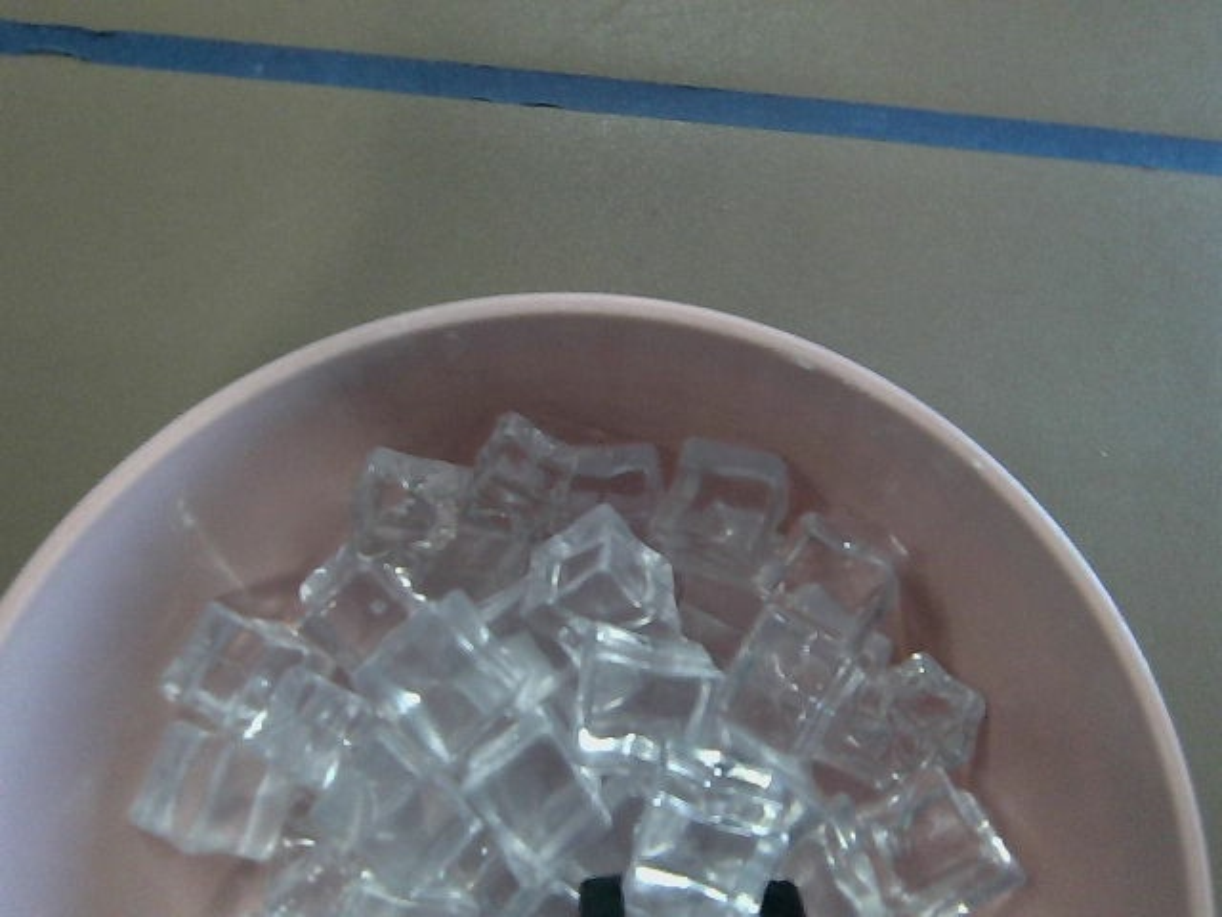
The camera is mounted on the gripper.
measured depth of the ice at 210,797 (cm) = 18.2
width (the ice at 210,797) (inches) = 1.1
